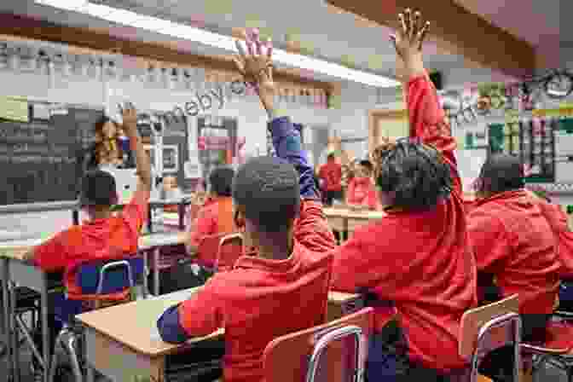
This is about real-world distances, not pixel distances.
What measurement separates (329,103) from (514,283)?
289 inches

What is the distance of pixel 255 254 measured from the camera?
118 cm

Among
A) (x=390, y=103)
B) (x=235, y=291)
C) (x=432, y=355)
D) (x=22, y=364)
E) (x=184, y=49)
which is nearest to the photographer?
(x=235, y=291)

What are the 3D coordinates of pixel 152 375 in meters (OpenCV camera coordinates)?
(-0.34, 0.47, 1.22)

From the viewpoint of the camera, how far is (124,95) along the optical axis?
5773 millimetres

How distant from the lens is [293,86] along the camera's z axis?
8039 millimetres

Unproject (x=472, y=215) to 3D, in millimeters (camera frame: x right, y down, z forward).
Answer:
(707, 92, 1824)

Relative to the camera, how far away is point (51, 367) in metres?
2.27

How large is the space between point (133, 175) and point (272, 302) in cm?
356

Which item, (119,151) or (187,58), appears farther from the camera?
(187,58)

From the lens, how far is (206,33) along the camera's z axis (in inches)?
159

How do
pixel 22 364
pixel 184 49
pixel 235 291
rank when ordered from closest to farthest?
pixel 235 291, pixel 22 364, pixel 184 49

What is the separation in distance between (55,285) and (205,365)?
143cm

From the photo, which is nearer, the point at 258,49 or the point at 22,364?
the point at 258,49

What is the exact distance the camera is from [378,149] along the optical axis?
5.06 feet

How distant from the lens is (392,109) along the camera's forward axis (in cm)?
833

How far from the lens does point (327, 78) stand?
852 centimetres

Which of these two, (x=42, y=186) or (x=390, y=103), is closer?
(x=42, y=186)

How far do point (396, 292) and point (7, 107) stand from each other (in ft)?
15.6

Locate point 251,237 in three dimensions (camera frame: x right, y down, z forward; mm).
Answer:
(-84, 113, 1171)

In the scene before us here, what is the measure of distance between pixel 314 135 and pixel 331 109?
64 cm

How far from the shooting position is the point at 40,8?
4.73m

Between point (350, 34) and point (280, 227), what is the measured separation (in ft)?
15.7
